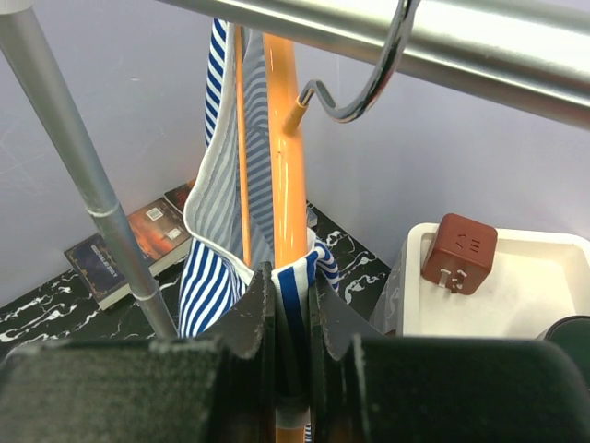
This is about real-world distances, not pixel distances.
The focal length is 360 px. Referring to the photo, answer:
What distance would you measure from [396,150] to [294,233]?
445 millimetres

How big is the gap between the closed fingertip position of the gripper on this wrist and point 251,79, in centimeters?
9.3

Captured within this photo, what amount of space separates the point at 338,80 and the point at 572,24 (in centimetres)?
48.4

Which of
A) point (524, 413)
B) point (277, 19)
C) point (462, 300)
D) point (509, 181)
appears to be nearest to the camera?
point (524, 413)

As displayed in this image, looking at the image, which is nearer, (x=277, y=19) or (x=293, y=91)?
(x=277, y=19)

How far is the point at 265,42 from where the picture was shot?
0.420 feet

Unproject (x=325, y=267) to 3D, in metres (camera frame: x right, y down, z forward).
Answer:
(0.010, 0.015, 0.132)

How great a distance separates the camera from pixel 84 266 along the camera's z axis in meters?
0.636

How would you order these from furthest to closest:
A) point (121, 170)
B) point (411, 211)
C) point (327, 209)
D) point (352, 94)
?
point (327, 209)
point (121, 170)
point (411, 211)
point (352, 94)

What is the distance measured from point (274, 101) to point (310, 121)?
52.6 centimetres

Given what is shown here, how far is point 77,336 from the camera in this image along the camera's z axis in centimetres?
58.0

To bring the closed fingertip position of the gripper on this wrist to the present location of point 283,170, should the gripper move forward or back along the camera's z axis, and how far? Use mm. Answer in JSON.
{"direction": "back", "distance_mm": 31}

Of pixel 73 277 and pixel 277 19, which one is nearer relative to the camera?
pixel 277 19

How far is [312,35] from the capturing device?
9.8 centimetres

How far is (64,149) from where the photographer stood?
20.8 cm

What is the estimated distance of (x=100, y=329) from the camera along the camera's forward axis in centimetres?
58.9

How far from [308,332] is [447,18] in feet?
0.294

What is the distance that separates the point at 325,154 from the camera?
0.647 m

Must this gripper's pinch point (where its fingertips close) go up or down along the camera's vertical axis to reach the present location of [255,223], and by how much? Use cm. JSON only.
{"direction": "up", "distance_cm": 2.0}

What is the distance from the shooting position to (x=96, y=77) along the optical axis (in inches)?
20.44

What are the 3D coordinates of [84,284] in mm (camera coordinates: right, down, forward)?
(-382, 106, 638)

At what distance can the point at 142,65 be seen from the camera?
555 mm

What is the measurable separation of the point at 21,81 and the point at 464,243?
36.2cm

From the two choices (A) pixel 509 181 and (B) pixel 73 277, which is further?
(B) pixel 73 277

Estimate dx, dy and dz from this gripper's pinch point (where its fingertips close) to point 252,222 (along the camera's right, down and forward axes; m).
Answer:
(-0.022, -0.021, 0.038)

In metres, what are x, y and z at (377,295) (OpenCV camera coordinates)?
(0.142, 0.126, 0.648)
